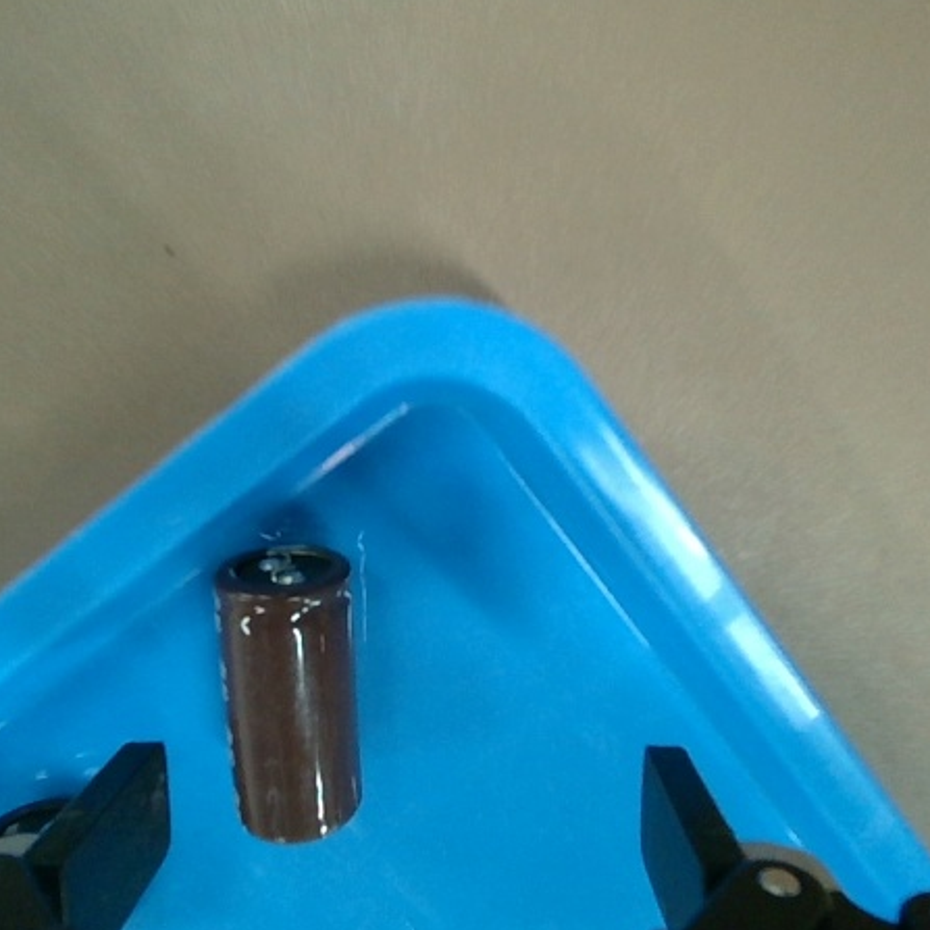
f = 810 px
Prompt: Does a 5 cm opening suffice to grasp the dark cylindrical electrolytic capacitor located at x=286, y=602 across its width? True or false?
Response: true

Prompt: Estimate the actual length of the dark cylindrical electrolytic capacitor located at x=286, y=602. No need to be exact.
Response: about 6 cm

